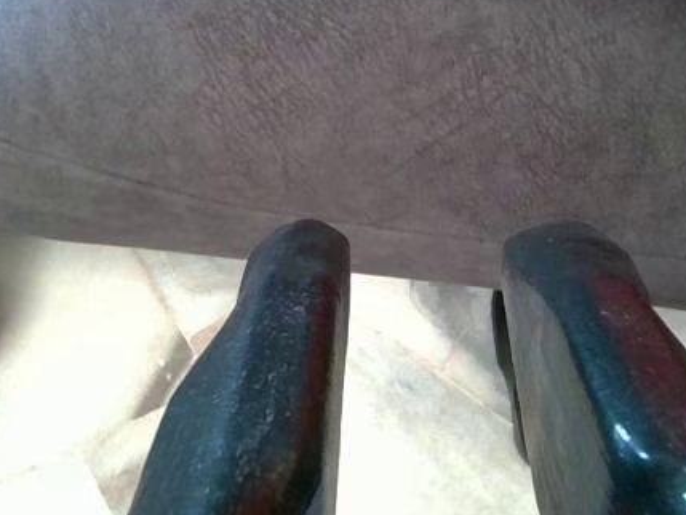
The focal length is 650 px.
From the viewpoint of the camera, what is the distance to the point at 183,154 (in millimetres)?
263

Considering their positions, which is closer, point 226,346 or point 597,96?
point 226,346

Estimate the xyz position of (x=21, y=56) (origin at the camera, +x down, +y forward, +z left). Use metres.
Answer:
(-0.079, 0.258, 0.126)

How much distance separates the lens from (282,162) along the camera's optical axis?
0.836 feet

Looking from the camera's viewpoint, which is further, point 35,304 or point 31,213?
point 35,304

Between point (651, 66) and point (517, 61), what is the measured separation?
43 mm

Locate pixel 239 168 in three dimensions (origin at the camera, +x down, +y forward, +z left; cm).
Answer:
(-3.6, 26.2, 4.1)

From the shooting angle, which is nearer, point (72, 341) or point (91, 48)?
point (91, 48)

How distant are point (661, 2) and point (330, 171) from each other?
12.9cm

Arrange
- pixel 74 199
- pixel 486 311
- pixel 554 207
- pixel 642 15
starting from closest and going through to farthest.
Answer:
pixel 642 15 < pixel 554 207 < pixel 74 199 < pixel 486 311

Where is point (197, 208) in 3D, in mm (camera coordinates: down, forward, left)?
(-22, 285, 62)

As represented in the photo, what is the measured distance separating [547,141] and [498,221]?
4.1cm

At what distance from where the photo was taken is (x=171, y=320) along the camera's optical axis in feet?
2.29

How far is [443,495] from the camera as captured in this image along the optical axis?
643 mm

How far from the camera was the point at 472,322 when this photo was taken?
640 millimetres

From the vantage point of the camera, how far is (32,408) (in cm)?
72.5

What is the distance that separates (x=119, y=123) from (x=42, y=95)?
1.31 inches

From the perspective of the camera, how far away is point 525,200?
0.24 meters

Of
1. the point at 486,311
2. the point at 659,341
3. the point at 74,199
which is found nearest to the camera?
the point at 659,341

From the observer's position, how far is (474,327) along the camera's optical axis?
0.64 meters

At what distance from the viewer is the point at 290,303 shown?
0.234ft

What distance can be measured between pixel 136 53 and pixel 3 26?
0.189 ft

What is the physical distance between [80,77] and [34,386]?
0.56 meters
